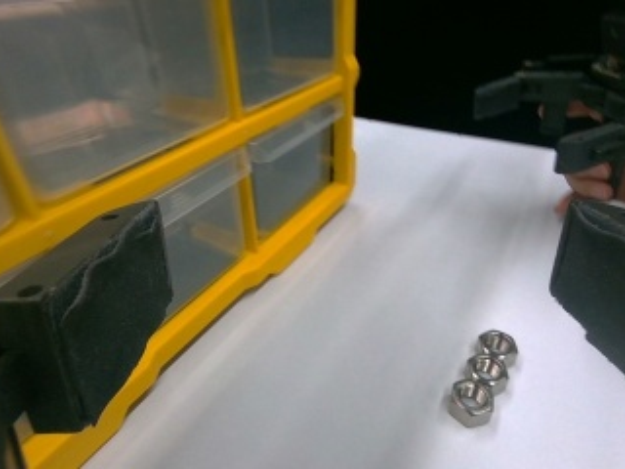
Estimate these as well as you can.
[request] What's the distance to point (356, 129) from the camera position?
[reply] 56.0 cm.
[request] Say how much deeper point (192, 65) sits than point (4, 243).
[reply] 5.6 cm.
[request] What depth would a depth sensor at the camera report for point (422, 258)?
[reply] 33.5 cm.
[request] Tell me the distance from the camera to point (241, 307).
[reply] 29.5 cm.
[request] Distance from camera: which is greater, point (274, 90) or point (108, 53)?
[reply] Point (274, 90).
